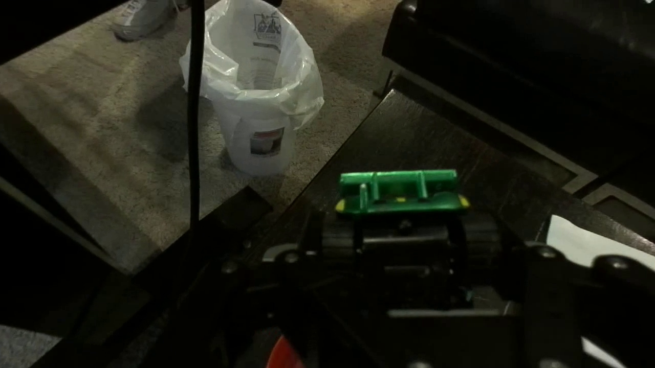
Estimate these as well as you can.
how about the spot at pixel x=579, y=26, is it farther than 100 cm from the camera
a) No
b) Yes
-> a
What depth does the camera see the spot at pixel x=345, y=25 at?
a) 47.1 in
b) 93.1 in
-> a
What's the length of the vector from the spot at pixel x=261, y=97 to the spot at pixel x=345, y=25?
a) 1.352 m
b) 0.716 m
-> b
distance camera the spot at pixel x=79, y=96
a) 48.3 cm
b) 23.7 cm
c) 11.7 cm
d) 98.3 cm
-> d
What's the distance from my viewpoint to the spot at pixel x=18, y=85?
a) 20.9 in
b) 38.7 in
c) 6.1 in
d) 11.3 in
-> b
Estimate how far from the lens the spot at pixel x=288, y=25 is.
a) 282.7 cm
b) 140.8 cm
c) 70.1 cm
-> c
